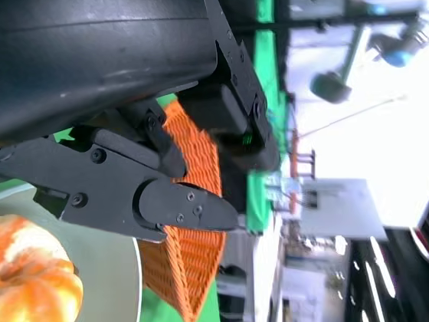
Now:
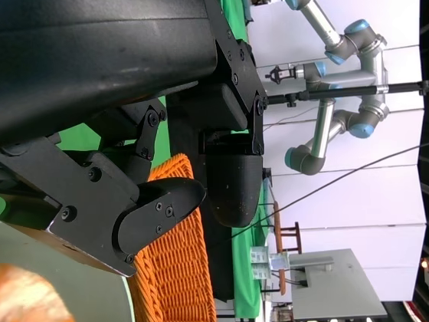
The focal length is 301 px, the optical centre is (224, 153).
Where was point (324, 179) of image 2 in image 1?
[351, 107]
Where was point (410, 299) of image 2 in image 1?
[415, 225]
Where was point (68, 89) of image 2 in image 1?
on the gripper
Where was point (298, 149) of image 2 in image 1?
[326, 75]
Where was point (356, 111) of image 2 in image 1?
[396, 36]
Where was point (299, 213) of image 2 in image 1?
[320, 140]
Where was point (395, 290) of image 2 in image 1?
[401, 217]
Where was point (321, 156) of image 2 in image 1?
[349, 84]
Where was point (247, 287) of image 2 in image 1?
[258, 205]
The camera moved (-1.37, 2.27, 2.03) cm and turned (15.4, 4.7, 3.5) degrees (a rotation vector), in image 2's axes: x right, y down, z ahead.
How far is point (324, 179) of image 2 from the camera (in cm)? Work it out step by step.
Same point in image 1: (351, 107)
Lens distortion: small
With the camera's turn undone = (351, 107) rotated by (-15.4, -4.7, -3.5) degrees = (321, 182)
Parallax in x = 321 - 324 = -3 px, too small to triangulate
Estimated depth: about 200.7 cm
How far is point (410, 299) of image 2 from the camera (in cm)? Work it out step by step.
Same point in image 1: (415, 225)
Lens distortion: small
With the camera's turn undone = (415, 225) rotated by (-15.4, -4.7, -3.5) degrees = (405, 300)
Parallax in x = 405 - 410 = -5 px, too small to triangulate
Estimated depth: about 210.8 cm
